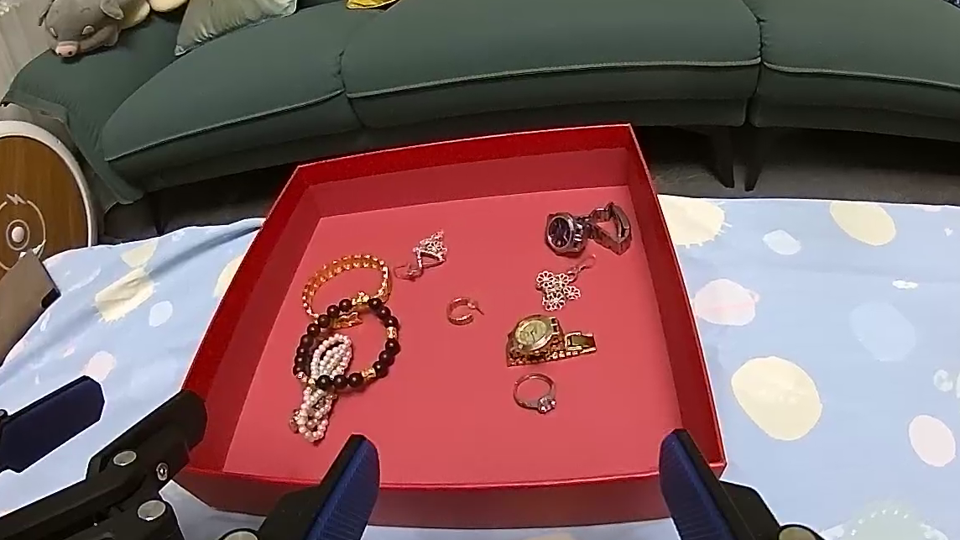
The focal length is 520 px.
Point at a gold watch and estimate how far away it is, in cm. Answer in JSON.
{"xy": [536, 338], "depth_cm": 25.2}
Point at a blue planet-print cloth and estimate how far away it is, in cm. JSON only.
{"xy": [900, 342], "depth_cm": 22.8}
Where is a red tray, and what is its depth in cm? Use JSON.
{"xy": [466, 455], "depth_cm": 22.9}
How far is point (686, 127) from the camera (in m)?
0.858
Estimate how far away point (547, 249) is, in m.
0.318
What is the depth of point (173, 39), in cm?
107.4
